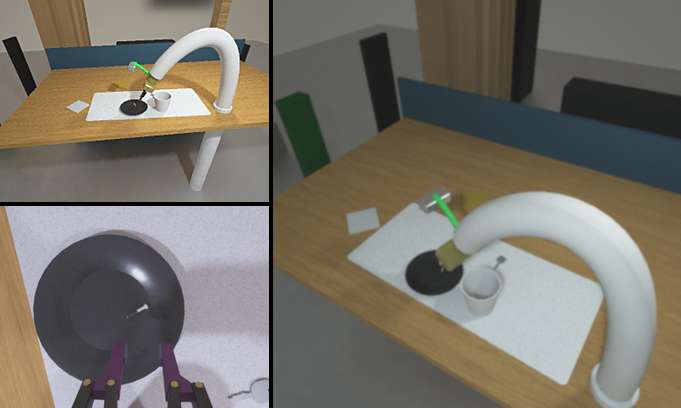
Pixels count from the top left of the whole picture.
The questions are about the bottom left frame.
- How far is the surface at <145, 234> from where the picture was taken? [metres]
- Roughly 0.214 metres.
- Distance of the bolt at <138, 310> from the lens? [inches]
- About 8.1 inches.
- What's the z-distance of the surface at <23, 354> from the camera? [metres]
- Estimated at 0.219 metres.
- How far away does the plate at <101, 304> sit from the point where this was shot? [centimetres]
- The depth is 21.1 centimetres.
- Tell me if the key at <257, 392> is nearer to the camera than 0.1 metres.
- no
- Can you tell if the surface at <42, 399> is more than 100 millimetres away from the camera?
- yes
